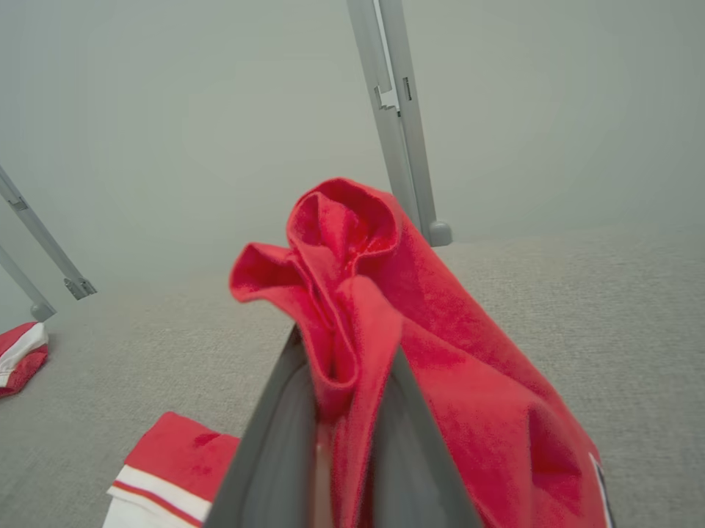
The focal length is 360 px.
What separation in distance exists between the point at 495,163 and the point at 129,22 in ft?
2.242

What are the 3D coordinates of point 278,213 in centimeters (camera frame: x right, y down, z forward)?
(-15.5, -10.7, 75.2)

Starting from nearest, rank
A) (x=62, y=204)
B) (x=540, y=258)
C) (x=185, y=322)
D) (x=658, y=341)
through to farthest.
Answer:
1. (x=658, y=341)
2. (x=540, y=258)
3. (x=185, y=322)
4. (x=62, y=204)

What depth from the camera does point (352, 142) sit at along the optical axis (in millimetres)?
637

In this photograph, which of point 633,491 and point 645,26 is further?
point 645,26

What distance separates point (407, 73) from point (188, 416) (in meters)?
0.556

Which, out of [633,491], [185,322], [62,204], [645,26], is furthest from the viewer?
[62,204]

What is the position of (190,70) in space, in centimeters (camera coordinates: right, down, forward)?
(-29.0, -34.9, 62.5)

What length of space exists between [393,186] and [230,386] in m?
0.483

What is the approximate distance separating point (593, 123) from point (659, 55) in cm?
10.7

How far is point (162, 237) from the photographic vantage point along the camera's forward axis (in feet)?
2.850

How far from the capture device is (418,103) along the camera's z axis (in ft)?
1.938

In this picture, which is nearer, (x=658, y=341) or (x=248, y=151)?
(x=658, y=341)

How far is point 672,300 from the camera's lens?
0.255 metres

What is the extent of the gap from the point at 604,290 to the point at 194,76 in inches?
27.16

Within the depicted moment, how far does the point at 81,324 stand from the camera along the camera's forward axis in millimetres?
466

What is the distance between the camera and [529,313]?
0.908ft

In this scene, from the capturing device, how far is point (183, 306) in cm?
43.0

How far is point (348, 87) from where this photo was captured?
23.11 inches

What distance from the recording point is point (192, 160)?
728 mm

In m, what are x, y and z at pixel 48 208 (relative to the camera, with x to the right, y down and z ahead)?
(-0.822, -0.150, 0.912)

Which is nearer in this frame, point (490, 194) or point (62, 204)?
point (490, 194)

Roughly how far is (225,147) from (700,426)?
734 millimetres
